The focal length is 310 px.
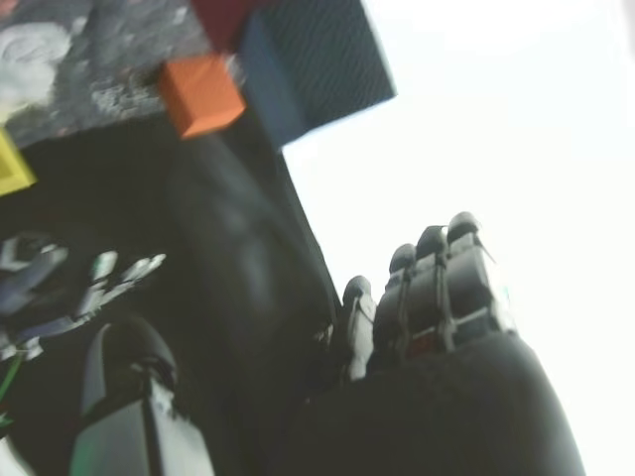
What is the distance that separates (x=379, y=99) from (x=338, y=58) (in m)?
0.02

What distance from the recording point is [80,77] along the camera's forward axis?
0.810ft

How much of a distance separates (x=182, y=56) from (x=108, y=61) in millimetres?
62

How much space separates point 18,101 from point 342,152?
1.013 ft

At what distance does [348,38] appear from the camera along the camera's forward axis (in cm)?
12.8

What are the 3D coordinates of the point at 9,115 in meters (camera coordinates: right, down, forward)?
(-0.287, -0.110, 0.256)

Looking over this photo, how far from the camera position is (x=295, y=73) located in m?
0.12

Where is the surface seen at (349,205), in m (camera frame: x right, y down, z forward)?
(0.016, -0.048, 0.424)

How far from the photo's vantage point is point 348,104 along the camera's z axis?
131 millimetres

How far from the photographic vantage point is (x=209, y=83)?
0.30 metres

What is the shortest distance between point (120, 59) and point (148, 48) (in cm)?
2.4

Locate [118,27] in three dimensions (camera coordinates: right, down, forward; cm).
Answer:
(-14.9, -14.6, 20.3)

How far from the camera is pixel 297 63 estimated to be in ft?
0.41

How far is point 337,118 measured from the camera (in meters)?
0.13

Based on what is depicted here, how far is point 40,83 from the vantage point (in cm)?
23.1

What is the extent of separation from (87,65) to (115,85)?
0.06 m

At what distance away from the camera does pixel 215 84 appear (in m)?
0.30

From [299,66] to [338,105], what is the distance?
0.02 meters
